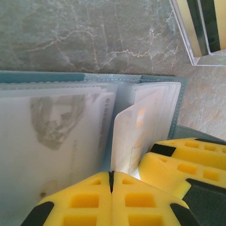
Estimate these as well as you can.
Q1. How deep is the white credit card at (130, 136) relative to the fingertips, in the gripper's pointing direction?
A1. 1.9 cm.

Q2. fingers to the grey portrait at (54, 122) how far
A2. 4.4 cm.

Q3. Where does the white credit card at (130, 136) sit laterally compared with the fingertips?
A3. Right by 1.0 cm.

